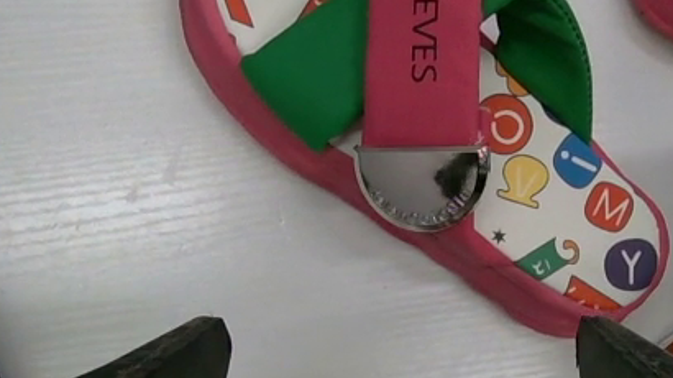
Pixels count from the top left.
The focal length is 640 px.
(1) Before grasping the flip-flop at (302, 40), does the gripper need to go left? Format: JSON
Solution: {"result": true}
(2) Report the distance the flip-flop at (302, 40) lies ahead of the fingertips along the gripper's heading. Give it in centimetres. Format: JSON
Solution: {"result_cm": 13.4}
